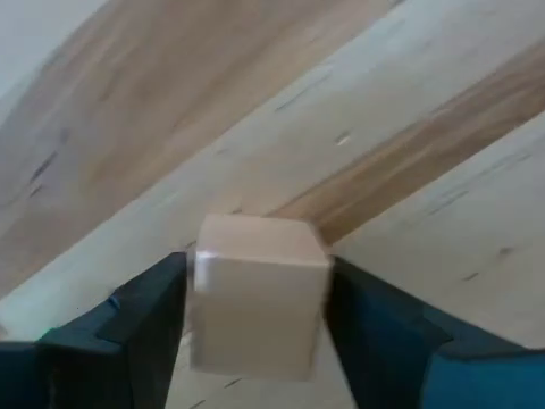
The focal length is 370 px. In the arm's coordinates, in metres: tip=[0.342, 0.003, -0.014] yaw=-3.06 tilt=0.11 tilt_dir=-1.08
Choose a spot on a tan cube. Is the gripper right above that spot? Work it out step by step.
Tan cube: pixel (260, 294)
Where the gripper would land: (260, 271)
Offset right in the image: about -0.001 m
Offset up in the image: about 0.006 m, ignoring height (the point only appears below the landing spot because of the viewpoint)
Image right, in the arm's axes = (cos(yaw), sin(yaw)) = (cos(-3.06), sin(-3.06)) = (-0.997, -0.082)
Image up, in the arm's axes = (-sin(yaw), cos(yaw)) = (0.082, -0.997)
Move = offset right * image right + offset up * image up = -0.001 * (-0.997, -0.082) + 0.006 * (0.082, -0.997) = (0.001, -0.006) m
Goal = tip + move = (0.342, 0.003) + (0.001, -0.006) = (0.343, -0.003) m
Length of the move = sqrt(0.001^2 + (-0.006)^2) = 0.006 m
Lined up (within 0.02 m)? 0.006 < 0.02, so yes
